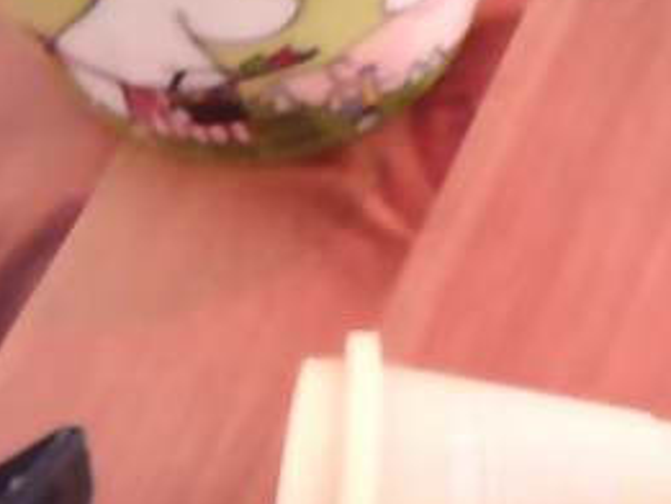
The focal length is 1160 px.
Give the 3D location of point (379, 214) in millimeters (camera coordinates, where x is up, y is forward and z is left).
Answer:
(5, 162, -6)

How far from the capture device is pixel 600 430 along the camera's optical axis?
125 mm

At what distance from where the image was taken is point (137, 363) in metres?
0.158

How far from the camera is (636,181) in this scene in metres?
0.159

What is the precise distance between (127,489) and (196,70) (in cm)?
5.5

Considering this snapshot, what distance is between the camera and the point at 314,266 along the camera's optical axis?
160 millimetres

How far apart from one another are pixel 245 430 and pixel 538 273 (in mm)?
44

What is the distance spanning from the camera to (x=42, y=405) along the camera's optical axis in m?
0.157

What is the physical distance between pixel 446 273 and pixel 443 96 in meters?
0.028

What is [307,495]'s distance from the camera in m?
0.115

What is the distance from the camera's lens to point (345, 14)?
135 millimetres

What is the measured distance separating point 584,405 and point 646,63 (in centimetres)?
6.1

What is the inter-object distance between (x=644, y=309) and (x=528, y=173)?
0.025 metres

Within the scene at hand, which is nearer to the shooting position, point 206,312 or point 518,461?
point 518,461

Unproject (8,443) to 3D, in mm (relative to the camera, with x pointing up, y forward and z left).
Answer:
(-25, 156, 43)

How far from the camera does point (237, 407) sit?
0.154 metres

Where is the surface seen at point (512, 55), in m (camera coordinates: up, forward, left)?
(0.029, 0.170, -0.026)

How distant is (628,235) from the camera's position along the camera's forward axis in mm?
157

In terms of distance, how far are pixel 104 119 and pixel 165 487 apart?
54 millimetres

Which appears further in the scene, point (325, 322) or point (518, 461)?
point (325, 322)
